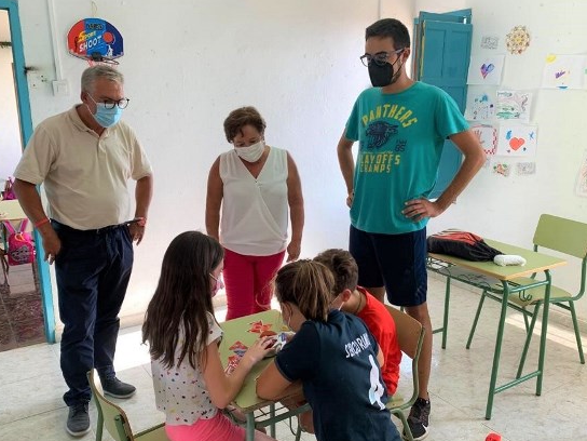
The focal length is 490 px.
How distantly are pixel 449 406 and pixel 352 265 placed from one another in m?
1.28

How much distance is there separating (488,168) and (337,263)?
2.59 meters

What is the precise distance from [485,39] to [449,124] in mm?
2139

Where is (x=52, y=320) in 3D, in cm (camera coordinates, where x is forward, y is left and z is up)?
(314, 156, -65)

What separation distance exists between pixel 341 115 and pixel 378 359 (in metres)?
2.77

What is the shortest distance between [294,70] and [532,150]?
182 centimetres

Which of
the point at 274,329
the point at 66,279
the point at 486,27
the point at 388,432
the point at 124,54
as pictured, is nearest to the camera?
the point at 388,432

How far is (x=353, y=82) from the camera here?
159 inches

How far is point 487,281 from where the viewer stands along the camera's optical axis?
8.30 ft

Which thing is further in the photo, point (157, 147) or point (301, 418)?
point (157, 147)

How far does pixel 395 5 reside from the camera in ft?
13.4

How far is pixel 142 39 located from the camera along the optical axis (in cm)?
310

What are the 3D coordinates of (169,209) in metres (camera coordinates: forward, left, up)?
(3.45, 0.87, 0.08)

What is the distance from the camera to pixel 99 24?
293 cm

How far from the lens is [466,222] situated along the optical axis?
413 centimetres

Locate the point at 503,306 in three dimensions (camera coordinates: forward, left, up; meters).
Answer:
(2.33, -0.98, -0.40)

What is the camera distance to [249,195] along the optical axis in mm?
2357

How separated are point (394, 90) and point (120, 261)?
1.50m

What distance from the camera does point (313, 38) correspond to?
12.3 ft

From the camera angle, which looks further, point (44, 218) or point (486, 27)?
point (486, 27)

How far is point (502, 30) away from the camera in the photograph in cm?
364

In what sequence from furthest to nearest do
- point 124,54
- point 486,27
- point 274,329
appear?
1. point 486,27
2. point 124,54
3. point 274,329

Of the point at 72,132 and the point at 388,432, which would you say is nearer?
the point at 388,432
